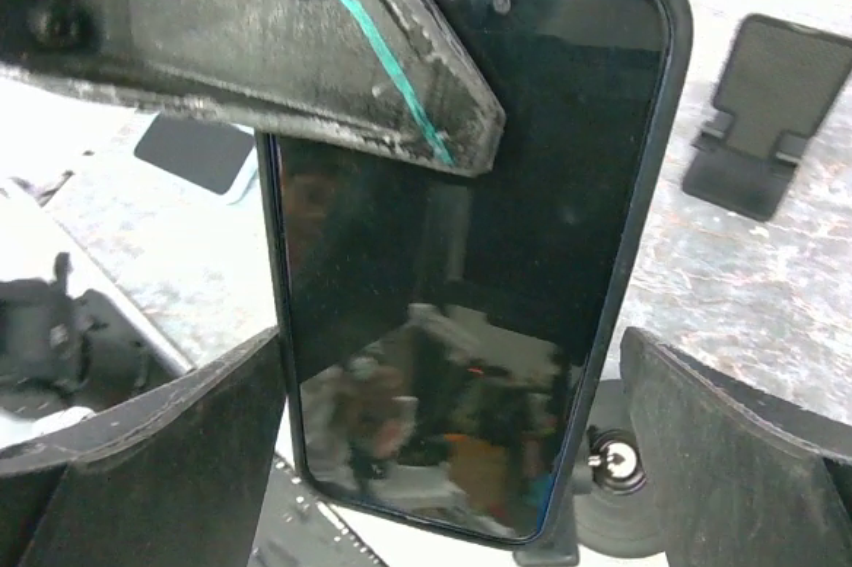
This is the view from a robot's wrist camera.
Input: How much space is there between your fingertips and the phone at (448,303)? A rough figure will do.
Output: About 0.03 m straight-line.
